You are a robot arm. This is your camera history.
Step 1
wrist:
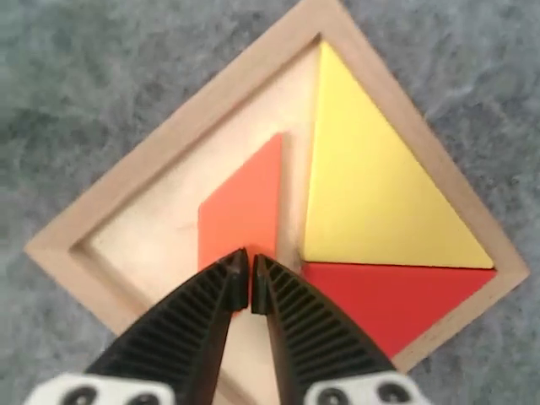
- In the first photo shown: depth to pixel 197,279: 11 centimeters
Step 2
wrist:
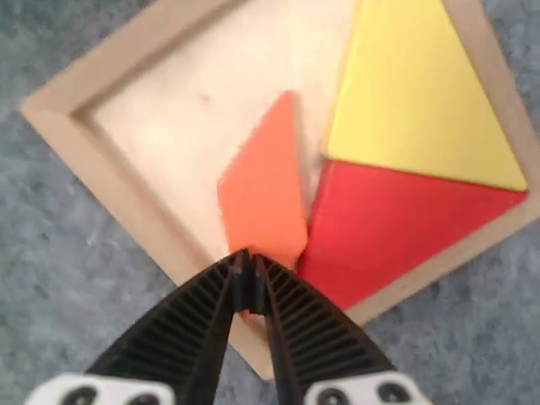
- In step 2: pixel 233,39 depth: 11 centimeters
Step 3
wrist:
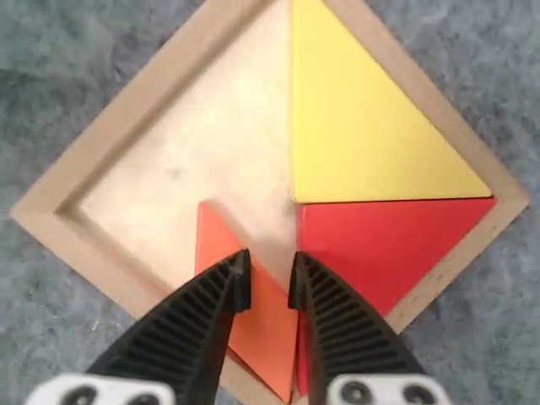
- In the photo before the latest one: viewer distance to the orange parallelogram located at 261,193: 12 centimeters
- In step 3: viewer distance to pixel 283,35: 12 centimeters
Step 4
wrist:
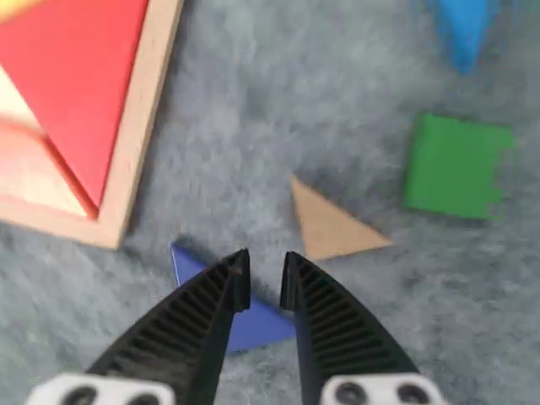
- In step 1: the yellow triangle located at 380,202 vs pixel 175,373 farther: The yellow triangle located at 380,202
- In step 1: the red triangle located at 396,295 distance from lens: 13 centimeters
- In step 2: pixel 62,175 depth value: 12 centimeters
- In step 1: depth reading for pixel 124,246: 13 centimeters
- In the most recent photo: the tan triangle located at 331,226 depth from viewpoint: 16 centimeters
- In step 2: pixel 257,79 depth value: 11 centimeters
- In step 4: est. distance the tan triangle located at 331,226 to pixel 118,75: 10 centimeters
